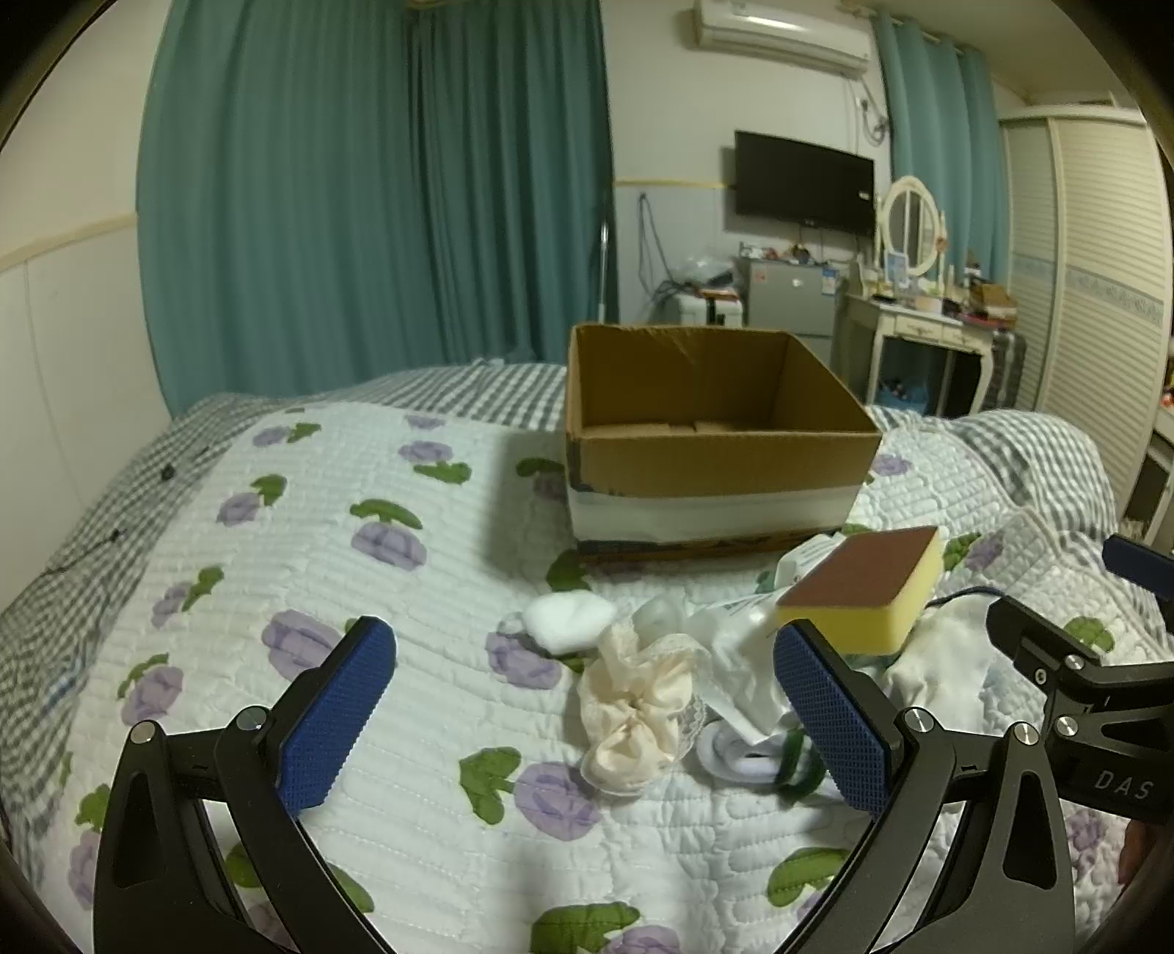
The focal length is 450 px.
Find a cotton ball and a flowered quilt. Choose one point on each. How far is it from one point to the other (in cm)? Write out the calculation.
Cotton ball: pixel (564, 624), depth ≈ 26.4 cm
Flowered quilt: pixel (458, 823), depth ≈ 15.0 cm
Difference across the image ≈ 7.5 cm
Depth difference = 26.4 - 15.0 = 11.4 cm
Total distance = √(difference across the image² + depth difference²) = √(7.5² + 11.4²) = 13.6 cm
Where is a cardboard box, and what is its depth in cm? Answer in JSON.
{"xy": [706, 442], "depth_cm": 26.2}
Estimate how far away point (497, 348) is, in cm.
223.5
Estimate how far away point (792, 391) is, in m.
0.400
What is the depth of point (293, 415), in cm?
40.5
